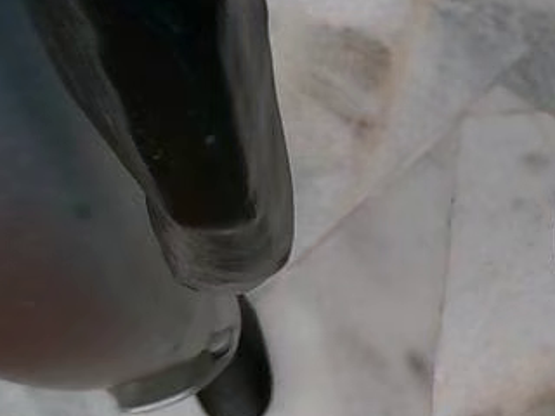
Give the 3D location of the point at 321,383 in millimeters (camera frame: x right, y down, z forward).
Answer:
(38, 154, 589)

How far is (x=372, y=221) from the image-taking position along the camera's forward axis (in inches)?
24.59

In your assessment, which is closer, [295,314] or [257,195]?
[257,195]

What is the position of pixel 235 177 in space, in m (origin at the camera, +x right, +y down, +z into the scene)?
(-0.004, -0.003, 0.069)

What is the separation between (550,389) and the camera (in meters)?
0.578

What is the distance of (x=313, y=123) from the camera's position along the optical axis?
65.2 cm

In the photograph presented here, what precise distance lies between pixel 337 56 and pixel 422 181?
0.480 ft

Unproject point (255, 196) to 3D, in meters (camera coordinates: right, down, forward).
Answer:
(-0.002, -0.001, 0.074)

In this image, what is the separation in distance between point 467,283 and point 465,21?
26.2 centimetres

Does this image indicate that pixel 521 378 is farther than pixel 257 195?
Yes

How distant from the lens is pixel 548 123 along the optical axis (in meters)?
0.643

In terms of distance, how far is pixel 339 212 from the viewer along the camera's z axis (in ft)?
2.061

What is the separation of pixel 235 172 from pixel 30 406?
58.6 cm

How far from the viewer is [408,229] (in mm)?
621

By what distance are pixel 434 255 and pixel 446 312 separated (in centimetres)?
5.4

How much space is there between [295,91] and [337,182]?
0.098 meters

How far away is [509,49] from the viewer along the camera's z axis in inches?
26.22

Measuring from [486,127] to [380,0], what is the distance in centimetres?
16.4

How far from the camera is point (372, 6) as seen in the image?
0.685 metres

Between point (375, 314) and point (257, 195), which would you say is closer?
point (257, 195)

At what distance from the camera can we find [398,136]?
0.646 meters
